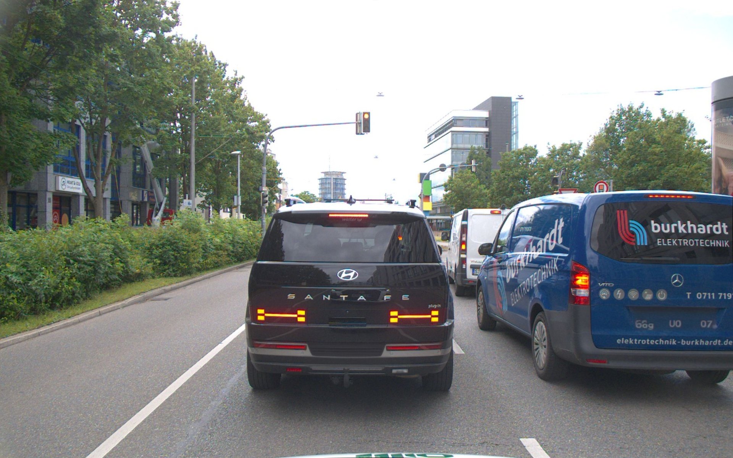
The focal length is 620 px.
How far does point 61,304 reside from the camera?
446 inches

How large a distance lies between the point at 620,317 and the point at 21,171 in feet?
71.8

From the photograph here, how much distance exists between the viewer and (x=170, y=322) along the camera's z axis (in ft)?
33.7

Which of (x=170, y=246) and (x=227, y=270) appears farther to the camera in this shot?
(x=227, y=270)

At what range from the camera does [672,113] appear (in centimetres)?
4648

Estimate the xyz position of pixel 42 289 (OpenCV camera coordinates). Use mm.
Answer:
(-5527, 1034, 10327)

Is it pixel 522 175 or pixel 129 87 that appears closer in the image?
pixel 129 87

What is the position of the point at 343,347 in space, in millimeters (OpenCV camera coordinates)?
(-231, 926, 4891)

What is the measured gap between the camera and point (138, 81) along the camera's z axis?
85.4 feet

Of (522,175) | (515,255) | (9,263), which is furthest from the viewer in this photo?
(522,175)

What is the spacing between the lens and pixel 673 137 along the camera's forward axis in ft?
144

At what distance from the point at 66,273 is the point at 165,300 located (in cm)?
276

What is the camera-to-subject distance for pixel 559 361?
6071 mm

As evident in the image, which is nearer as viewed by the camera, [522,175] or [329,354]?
[329,354]

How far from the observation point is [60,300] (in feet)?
36.9

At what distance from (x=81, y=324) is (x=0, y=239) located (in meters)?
1.82

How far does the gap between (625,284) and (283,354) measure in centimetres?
304

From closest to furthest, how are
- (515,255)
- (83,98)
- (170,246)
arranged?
1. (515,255)
2. (170,246)
3. (83,98)

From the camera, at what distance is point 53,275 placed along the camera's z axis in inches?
407

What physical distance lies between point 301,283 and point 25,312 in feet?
23.6

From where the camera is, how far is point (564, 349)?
19.3ft

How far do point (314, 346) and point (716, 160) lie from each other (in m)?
12.7

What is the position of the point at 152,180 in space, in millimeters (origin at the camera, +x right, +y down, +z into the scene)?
(-14949, -2893, 41836)
